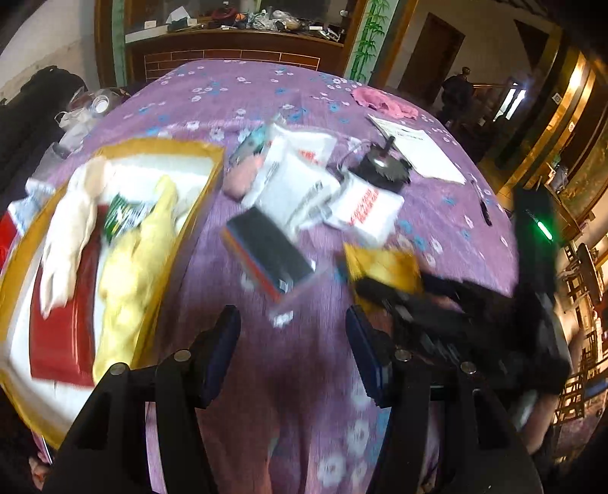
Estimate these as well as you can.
the surface at [155, 252] z distance from camera (inches) = 5.6
depth to the surface at [312, 240] (inches) = 8.8
depth reading for the surface at [382, 375] (inches) = 2.7
depth of the surface at [252, 228] (inches) = 7.4
the surface at [266, 142] observed depth (inches) = 9.0
the surface at [447, 122] or the surface at [317, 298] farther away = surface at [447, 122]
distance the surface at [266, 142] to the surface at [252, 228] (inches) = 4.1
